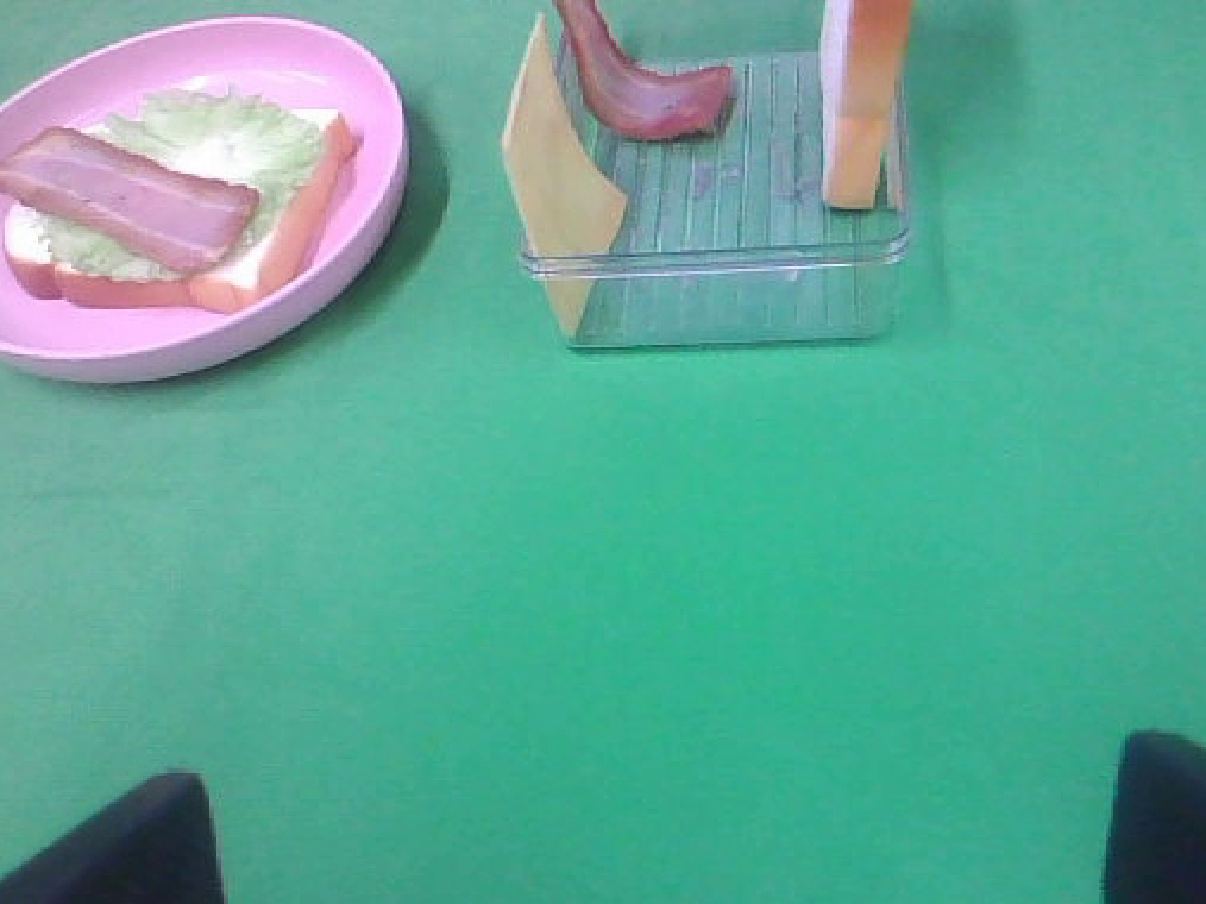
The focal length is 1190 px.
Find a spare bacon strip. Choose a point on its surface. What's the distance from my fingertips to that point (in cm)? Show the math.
Where the fingertips would meet: at (644, 839), depth ≈ 12.0 cm
Spare bacon strip: at (650, 91), depth ≈ 50.8 cm
Forward = object depth - fingertip depth = 50.8 - 12.0 = 38.8 cm
Right of the fingertips ≈ 0.3 cm
Down from the fingertips ≈ -21.8 cm
Straight-line distance = √(forward² + right² + down²) = √(38.8² + 0.3² + (-21.8)²) = 44.5 cm
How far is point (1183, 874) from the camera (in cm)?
10.5
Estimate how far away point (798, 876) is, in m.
0.328
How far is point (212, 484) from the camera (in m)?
0.435
